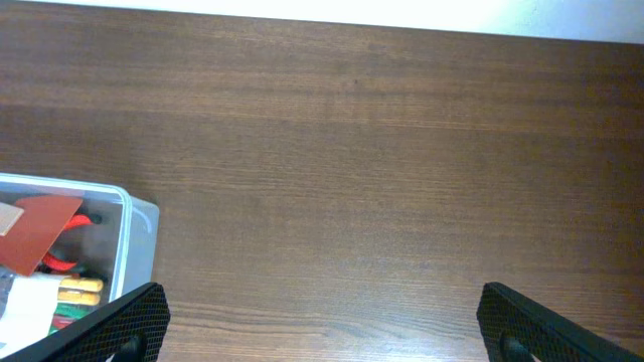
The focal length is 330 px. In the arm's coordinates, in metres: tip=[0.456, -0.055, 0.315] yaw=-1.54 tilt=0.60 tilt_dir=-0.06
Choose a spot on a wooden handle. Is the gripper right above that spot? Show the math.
Wooden handle: pixel (84, 298)
Spot straight below the gripper: (303, 250)
Offset right in the picture ≈ -0.245 m
Offset up in the picture ≈ -0.053 m
Picture right, in the arm's axes = (cos(yaw), sin(yaw)) = (cos(-1.54), sin(-1.54)) = (0.031, -1.000)
Picture up, in the arm's axes = (-sin(yaw), cos(yaw)) = (1.000, 0.031)
Move = offset right × picture right + offset up × picture up = -0.245 × (0.031, -1.000) + (-0.053) × (1.000, 0.031) = (-0.061, 0.243) m
Target = tip + move = (0.456, -0.055) + (-0.061, 0.243) = (0.395, 0.188) m
Length of the move = √((-0.061)² + 0.243²) = 0.251 m
Lined up (within 0.02 m)? 0.251 ≥ 0.02, so no
